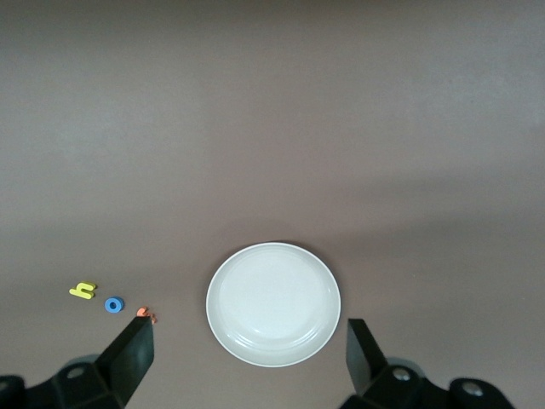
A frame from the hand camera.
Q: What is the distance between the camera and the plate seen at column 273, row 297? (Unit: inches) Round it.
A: 20in
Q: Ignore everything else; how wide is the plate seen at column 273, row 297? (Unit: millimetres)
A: 199mm
